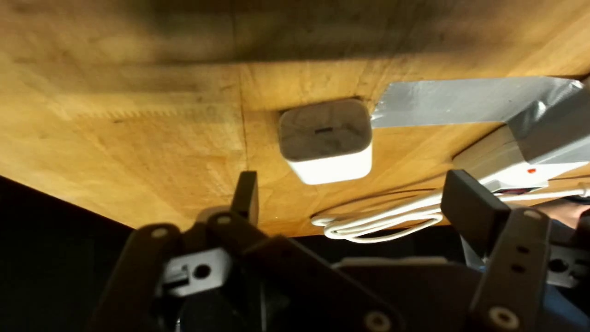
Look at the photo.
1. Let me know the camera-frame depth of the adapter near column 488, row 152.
8.5 in
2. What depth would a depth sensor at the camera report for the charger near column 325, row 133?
5.8 in
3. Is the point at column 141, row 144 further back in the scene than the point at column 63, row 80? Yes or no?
yes
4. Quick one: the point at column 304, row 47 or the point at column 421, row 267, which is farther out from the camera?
the point at column 304, row 47
